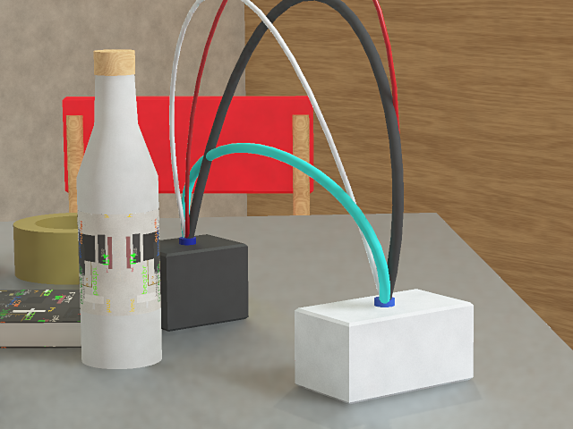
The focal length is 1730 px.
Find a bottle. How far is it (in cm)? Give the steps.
Pixel: (118, 227)
Edges: (114, 49), (122, 368)
Span in the image = sqrt((122 - 114)^2 + (368 - 49)^2) = 319 px
Physical span ≈ 23.3 cm
Depth = focal length * physical span / span in the image = 1730 * 23.3 / 319 = 126.4 cm
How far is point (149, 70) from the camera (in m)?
5.273
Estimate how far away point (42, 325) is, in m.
1.335
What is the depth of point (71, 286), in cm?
156.9
